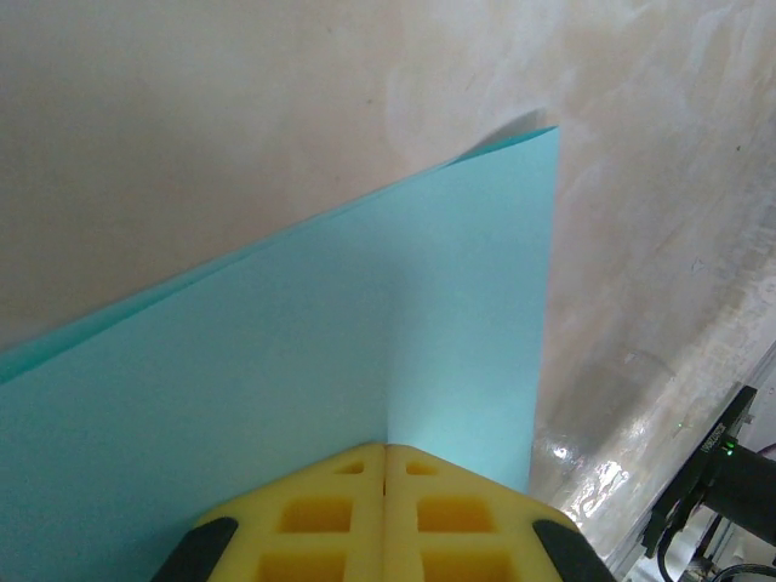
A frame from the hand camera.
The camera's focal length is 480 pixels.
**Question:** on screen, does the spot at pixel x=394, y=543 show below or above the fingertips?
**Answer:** Below.

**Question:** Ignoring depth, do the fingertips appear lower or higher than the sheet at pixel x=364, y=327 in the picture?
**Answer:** Lower.

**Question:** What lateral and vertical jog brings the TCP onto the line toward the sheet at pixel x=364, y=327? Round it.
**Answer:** Left by 0 cm, up by 3 cm.

